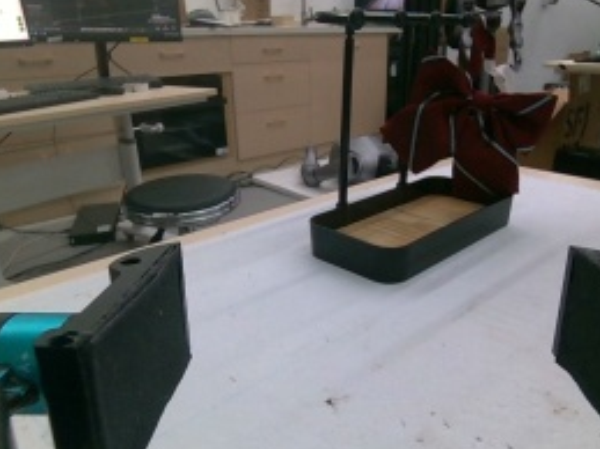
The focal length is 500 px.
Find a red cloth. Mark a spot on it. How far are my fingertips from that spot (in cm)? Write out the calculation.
Where the fingertips would meet: pixel (365, 282), depth ≈ 11.4 cm
Red cloth: pixel (459, 123), depth ≈ 46.6 cm
Forward = object depth − fingertip depth = 46.6 − 11.4 = 35.2 cm
Right of the fingertips ≈ 11.8 cm
Down from the fingertips ≈ -12.5 cm
Straight-line distance = √(forward² + right² + down²) = √(35.2² + 11.8² + (-12.5)²) = 39.2 cm
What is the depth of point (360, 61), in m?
3.300
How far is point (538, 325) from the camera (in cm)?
32.6
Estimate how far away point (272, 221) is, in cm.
50.9
